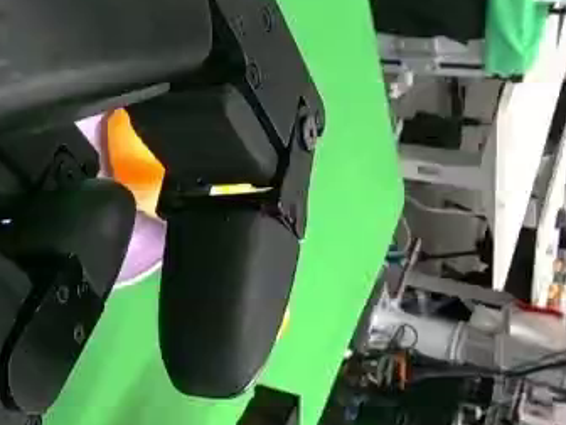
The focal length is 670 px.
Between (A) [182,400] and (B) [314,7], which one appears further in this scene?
(B) [314,7]

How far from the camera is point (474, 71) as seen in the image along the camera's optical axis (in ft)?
3.596

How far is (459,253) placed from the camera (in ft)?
12.637

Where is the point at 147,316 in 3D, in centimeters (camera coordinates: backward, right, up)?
(-41.5, -8.6, -6.6)

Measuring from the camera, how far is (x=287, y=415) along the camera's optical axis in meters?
0.369

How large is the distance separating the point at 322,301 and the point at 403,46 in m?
0.580

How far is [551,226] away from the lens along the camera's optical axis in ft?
8.766

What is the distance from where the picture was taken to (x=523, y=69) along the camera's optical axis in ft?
3.430

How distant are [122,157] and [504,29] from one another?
823 millimetres

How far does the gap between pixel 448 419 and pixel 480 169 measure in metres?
1.770

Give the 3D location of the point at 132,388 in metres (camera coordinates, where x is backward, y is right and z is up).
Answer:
(-0.410, -0.096, -0.112)

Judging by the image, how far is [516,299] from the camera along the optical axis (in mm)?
2918

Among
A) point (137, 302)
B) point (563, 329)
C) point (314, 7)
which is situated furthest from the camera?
point (563, 329)

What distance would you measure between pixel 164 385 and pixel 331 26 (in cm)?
34.2

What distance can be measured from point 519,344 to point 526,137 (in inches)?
59.43

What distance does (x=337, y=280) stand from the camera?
710mm

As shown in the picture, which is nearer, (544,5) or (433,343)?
(544,5)

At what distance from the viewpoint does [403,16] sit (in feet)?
3.483

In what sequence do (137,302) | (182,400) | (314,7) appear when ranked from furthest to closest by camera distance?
(314,7) > (182,400) > (137,302)

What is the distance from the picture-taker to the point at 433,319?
111.14 inches

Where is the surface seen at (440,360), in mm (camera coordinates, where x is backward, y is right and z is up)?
(-2780, 645, -613)

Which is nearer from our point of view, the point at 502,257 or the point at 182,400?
the point at 182,400

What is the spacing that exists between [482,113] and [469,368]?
156.6 centimetres
